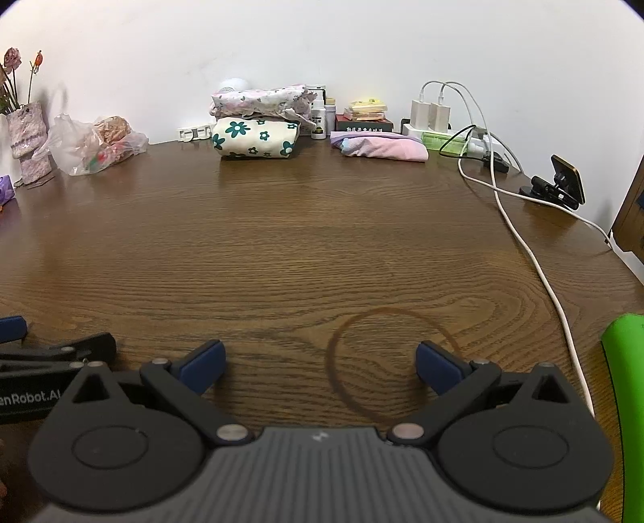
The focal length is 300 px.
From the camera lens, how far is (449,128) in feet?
1.738

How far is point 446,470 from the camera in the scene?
0.135ft

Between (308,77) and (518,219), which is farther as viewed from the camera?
(308,77)

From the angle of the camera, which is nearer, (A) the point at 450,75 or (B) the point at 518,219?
(B) the point at 518,219

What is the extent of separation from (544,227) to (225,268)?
0.337m

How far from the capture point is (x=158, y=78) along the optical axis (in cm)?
49.7

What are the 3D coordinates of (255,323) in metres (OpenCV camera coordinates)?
(-0.039, 0.027, 0.169)

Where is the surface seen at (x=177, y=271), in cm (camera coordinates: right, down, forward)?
(-10.9, -0.4, 20.6)

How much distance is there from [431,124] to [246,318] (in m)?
0.517

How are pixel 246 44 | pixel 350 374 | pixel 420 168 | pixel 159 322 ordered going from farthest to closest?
pixel 246 44, pixel 420 168, pixel 159 322, pixel 350 374

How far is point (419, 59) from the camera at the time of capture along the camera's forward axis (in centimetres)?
48.4

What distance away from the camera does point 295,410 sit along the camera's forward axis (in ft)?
0.417

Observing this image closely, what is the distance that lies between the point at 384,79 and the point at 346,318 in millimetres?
565

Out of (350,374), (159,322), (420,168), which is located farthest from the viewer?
(420,168)

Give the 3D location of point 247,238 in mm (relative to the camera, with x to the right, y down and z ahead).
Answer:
(-63, -31, 240)

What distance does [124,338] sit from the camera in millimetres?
154

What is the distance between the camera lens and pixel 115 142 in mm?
463

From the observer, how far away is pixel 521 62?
44.4 centimetres

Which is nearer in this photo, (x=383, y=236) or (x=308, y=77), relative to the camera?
(x=383, y=236)

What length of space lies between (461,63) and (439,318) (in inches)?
24.19

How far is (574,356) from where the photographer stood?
138 millimetres

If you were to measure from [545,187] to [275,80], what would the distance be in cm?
53.9

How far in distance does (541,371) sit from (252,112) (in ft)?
1.443
